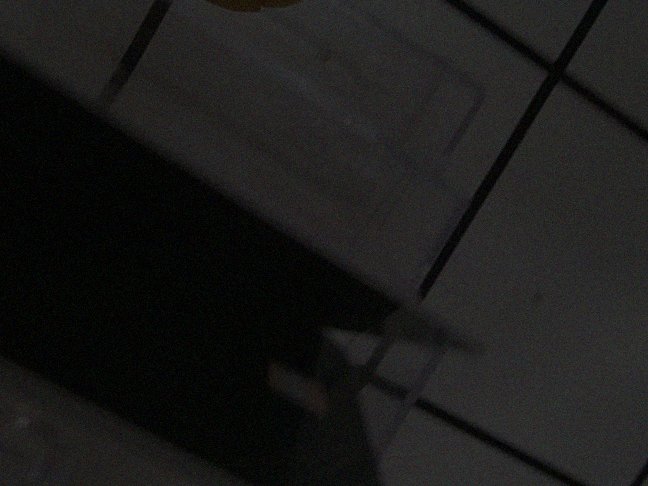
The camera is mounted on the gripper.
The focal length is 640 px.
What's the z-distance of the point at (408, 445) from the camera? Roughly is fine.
19 cm
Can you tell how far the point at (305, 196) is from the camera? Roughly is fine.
17 cm
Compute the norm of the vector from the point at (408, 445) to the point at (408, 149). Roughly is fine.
9 cm
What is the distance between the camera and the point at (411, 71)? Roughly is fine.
17 cm
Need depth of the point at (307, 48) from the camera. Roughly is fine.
16 cm
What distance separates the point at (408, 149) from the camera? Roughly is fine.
17 cm
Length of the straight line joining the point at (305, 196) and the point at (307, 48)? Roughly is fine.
4 cm
